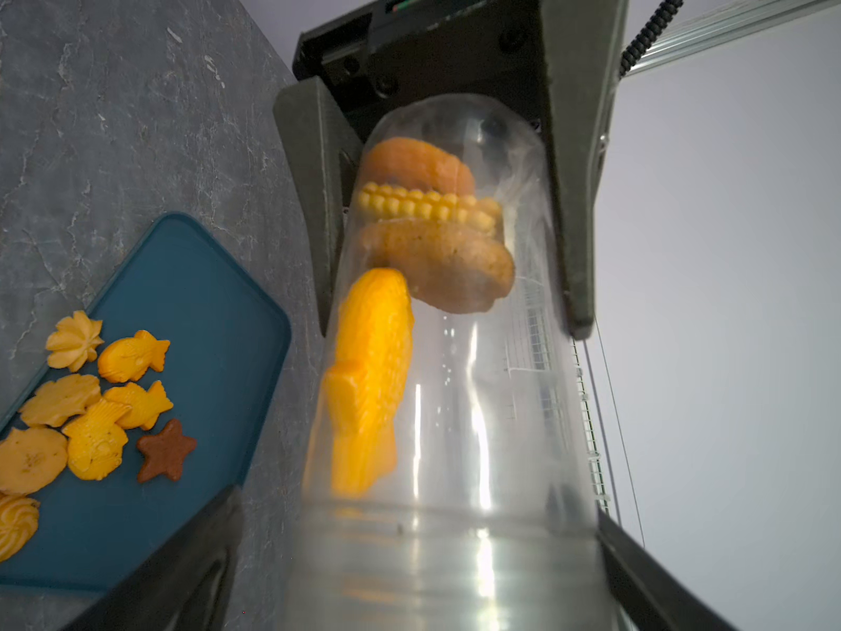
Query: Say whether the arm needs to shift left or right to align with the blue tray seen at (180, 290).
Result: left
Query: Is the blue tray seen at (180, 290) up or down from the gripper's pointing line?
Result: down
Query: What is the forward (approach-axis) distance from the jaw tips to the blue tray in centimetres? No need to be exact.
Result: 28 centimetres
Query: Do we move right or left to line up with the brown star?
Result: left
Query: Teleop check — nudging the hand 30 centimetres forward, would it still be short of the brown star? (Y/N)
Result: N
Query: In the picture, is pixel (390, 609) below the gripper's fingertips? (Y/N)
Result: Y
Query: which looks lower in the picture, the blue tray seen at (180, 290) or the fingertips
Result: the fingertips
